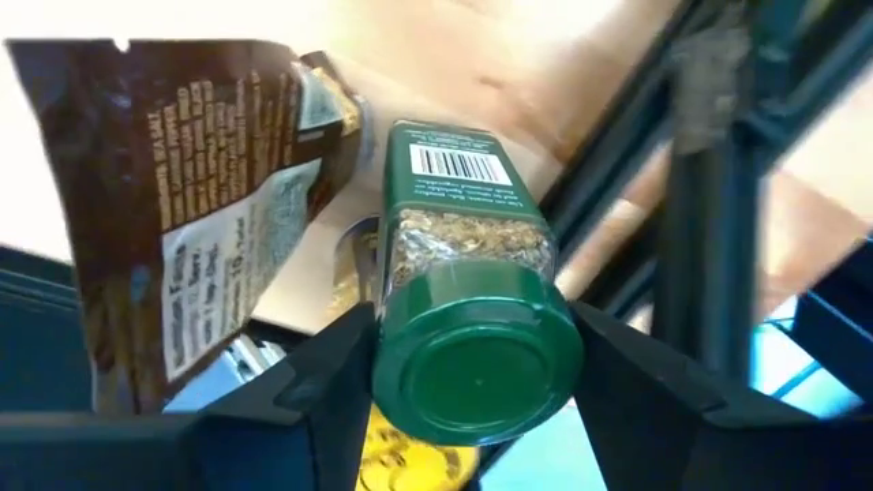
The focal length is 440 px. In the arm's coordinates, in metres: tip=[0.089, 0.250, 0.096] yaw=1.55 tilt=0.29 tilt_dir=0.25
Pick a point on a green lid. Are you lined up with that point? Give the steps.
Green lid: at (469, 273)
Where the gripper would land: (476, 317)
Gap right in the picture ≈ -0.004 m
Gap up in the picture ≈ 0.020 m
Picture right, in the arm's axes = (cos(yaw), sin(yaw)) = (cos(1.55), sin(1.55)) = (0.021, 1.000)
Picture up, in the arm's axes = (-sin(yaw), cos(yaw)) = (-1.000, 0.021)
Move = gap right × picture right + gap up × picture up = -0.004 × (0.021, 1.000) + 0.020 × (-1.000, 0.021) = (-0.020, -0.004) m
Target = tip + move = (0.089, 0.250) + (-0.020, -0.004) = (0.069, 0.246) m
Length of the move = √((-0.020)² + (-0.004)²) = 0.02040 m
Lined up (within 0.02 m)? 0.02040 ≥ 0.02, so no
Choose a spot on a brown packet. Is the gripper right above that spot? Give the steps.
Brown packet: at (205, 205)
Where the gripper would land: (476, 317)
Gap right in the picture ≈ -0.058 m
Gap up in the picture ≈ 0.032 m
Picture right, in the arm's axes = (cos(yaw), sin(yaw)) = (cos(1.55), sin(1.55)) = (0.021, 1.000)
Picture up, in the arm's axes = (-sin(yaw), cos(yaw)) = (-1.000, 0.021)
Move = gap right × picture right + gap up × picture up = -0.058 × (0.021, 1.000) + 0.032 × (-1.000, 0.021) = (-0.033, -0.057) m
Target = tip + move = (0.089, 0.250) + (-0.033, -0.057) = (0.056, 0.193) m
Length of the move = √((-0.033)² + (-0.057)²) = 0.066 m
Lined up (within 0.02 m)? 0.066 ≥ 0.02, so no
